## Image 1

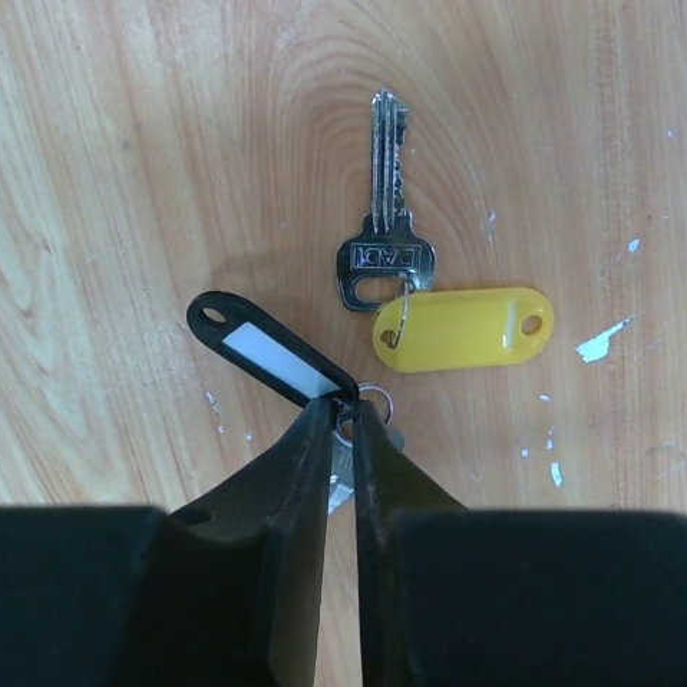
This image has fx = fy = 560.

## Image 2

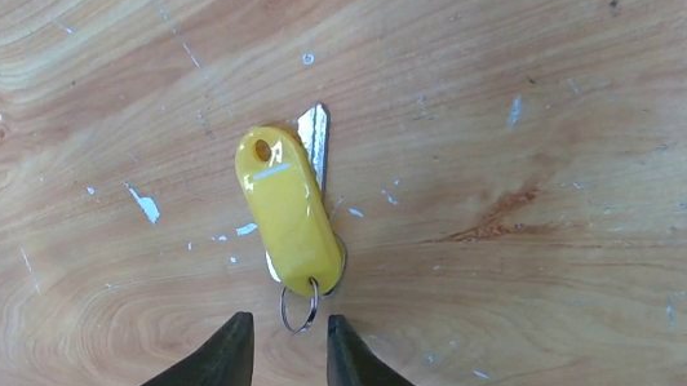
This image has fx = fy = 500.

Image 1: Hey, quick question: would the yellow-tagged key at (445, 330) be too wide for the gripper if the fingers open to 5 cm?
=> no
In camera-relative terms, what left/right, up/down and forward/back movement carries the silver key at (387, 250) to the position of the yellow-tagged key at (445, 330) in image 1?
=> 1.5 cm right, then 2.0 cm down, then 0.6 cm forward
